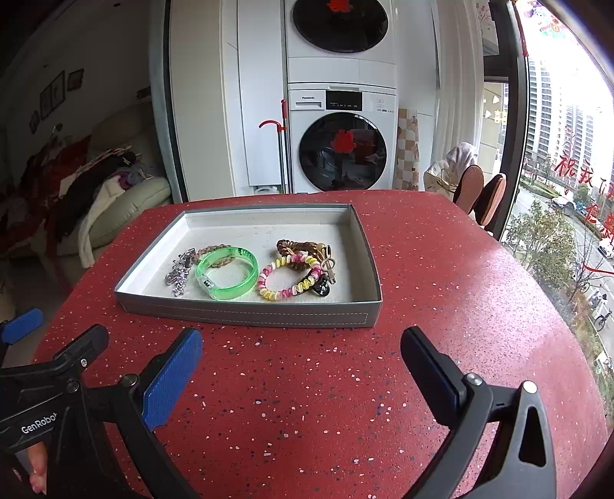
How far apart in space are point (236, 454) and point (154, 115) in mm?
1294

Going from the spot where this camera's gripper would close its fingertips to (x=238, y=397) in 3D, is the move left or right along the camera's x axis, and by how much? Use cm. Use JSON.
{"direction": "left", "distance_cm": 5.1}

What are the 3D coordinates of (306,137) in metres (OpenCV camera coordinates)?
(0.034, -0.676, 1.152)

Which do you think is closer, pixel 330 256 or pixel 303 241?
pixel 330 256

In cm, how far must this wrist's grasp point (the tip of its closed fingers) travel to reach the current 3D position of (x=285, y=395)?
7.8

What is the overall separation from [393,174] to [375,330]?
134.6 cm

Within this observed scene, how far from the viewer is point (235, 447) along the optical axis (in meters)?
0.127

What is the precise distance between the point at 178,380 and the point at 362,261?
24.0 centimetres

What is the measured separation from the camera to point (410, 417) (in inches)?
5.45

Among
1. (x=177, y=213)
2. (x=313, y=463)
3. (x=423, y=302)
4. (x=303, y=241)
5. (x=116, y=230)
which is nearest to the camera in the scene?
(x=313, y=463)

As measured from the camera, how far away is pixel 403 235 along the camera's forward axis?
13.79 inches

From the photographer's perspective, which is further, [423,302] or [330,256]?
[330,256]

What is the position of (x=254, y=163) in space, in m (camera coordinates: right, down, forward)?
(-0.271, -0.582, 1.290)

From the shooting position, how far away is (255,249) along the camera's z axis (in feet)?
1.058

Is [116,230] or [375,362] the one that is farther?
[116,230]

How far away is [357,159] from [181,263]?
1.184 metres

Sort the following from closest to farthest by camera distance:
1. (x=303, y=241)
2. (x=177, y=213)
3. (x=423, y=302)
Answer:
(x=423, y=302) → (x=303, y=241) → (x=177, y=213)

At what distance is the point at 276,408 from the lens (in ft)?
0.509

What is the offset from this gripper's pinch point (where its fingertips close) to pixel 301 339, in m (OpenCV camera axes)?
(0.000, 0.034, 0.079)

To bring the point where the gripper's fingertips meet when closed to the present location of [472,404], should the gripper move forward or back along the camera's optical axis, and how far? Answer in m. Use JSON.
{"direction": "back", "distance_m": 0.081}

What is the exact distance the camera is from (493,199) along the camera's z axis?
2.304ft

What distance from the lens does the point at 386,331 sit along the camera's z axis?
21.0 centimetres

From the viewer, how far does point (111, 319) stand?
221 millimetres

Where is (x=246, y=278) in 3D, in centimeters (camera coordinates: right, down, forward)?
(-6.4, 1.9, 27.3)

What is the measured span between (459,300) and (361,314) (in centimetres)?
13.7

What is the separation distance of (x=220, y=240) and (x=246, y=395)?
245 mm

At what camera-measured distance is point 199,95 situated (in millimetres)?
779
